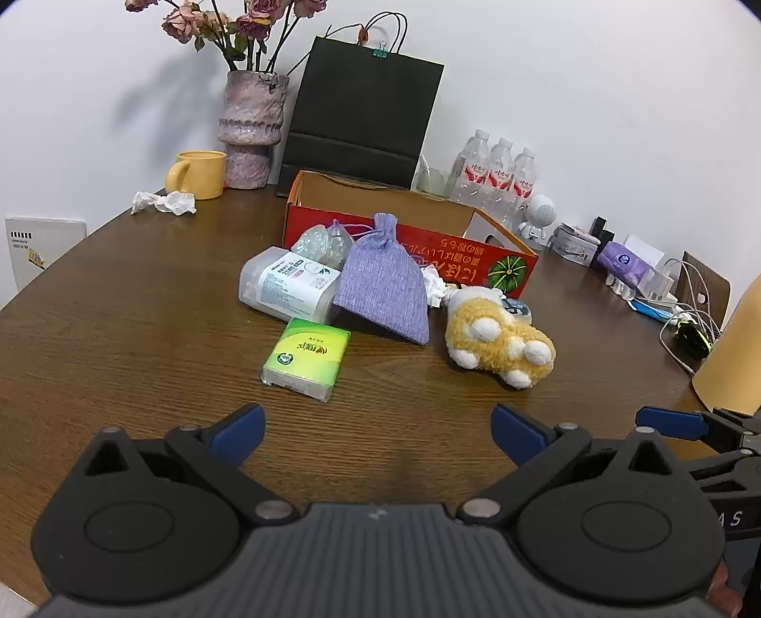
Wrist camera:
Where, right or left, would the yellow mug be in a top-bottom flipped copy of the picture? Left.
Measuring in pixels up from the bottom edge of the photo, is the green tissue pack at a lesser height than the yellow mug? Yes.
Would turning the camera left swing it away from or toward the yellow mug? Toward.
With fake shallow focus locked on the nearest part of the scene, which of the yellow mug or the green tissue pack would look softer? The yellow mug.
